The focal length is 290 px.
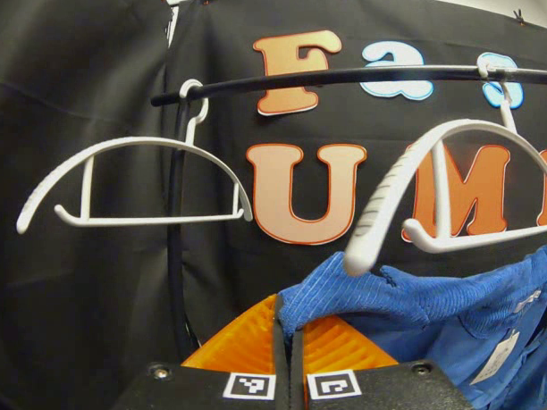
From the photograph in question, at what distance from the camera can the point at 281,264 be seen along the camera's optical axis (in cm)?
84.1

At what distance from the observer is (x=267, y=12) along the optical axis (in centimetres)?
78.2

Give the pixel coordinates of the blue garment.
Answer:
(433, 305)

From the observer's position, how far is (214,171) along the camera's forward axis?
85.5 centimetres

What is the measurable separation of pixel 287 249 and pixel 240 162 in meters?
0.319

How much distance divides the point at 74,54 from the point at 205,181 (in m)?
0.557

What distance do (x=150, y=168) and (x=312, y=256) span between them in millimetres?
556

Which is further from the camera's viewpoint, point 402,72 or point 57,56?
point 57,56

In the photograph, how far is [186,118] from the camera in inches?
13.02

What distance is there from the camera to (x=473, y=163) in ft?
2.276

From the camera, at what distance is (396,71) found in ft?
0.753

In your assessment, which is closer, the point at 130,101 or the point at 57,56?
the point at 57,56

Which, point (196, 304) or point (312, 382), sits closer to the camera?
point (312, 382)

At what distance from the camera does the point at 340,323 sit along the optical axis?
11.5 cm

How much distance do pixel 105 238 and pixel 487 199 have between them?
41.65 inches

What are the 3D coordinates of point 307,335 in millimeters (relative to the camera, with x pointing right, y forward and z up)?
(13, 107, -62)

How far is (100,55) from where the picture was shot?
1.647ft

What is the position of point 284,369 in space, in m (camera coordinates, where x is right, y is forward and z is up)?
(0.003, 0.082, -0.064)
